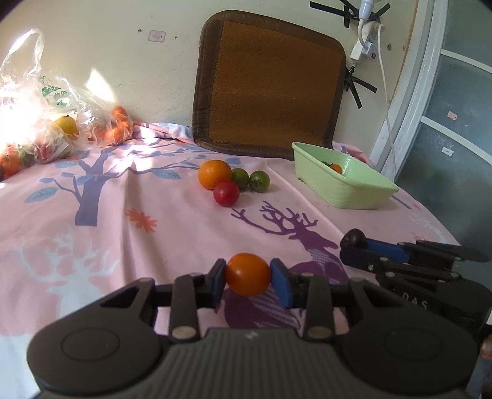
- For the red tomato at x=226, y=191 to reach the orange tomato at x=248, y=276, which vertical direction in the image does it need to move?
- Down.
- Quick one: is the pale green tray at x=361, y=187 closer to the lens than the brown woven cushion at x=269, y=89, or farther?
- Closer.
- The red tomato at x=226, y=191 doesn't move. Which way, right or left, does the pale green tray at x=361, y=187 need to travel in the image to reach it?
- Left.
- Toward the pale green tray at x=361, y=187: does the pink tree-print cloth at x=96, y=220 go closer to the camera or farther from the camera?
- Farther.
- depth check: moving the red tomato at x=226, y=191 to the orange tomato at x=248, y=276, does it go closer to the camera or farther from it?
- Closer.
- In the photo, does the orange tomato at x=248, y=276 lie right or left of the pale green tray at x=361, y=187?
- Left.
- In the frame, is the brown woven cushion at x=269, y=89 to the right or to the left of the pale green tray at x=361, y=187?
- Left.
- Left or right: which way does the orange tomato at x=248, y=276 travel to reach the pink tree-print cloth at x=96, y=220 in this shot?
- Left.
